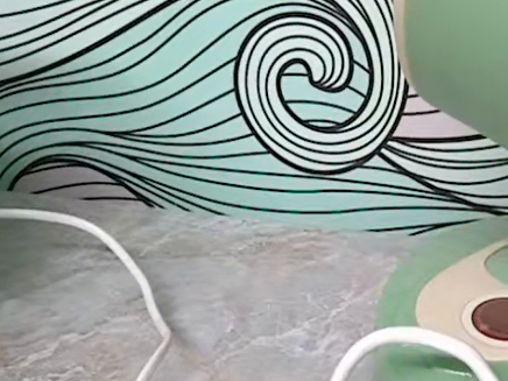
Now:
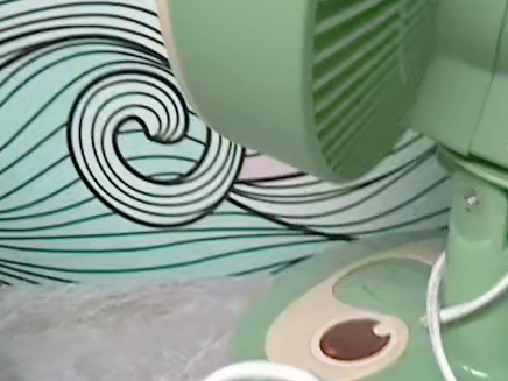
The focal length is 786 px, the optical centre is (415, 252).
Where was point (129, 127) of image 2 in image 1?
[295, 70]
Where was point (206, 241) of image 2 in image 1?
[352, 193]
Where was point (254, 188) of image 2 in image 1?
[409, 147]
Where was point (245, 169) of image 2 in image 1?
[402, 127]
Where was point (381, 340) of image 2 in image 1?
out of view
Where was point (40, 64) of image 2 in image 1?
out of view
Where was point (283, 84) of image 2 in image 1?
out of view
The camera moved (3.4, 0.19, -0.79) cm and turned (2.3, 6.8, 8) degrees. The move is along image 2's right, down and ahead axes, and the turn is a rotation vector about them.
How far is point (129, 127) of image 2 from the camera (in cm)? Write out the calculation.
In image 1: (295, 70)
Lens distortion: small, but non-square pixels can throw off triangulation
Depth by eye ~ 49.1 cm
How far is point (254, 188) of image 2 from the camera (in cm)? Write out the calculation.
In image 1: (409, 147)
Lens distortion: small, but non-square pixels can throw off triangulation
Depth by eye ~ 50.7 cm
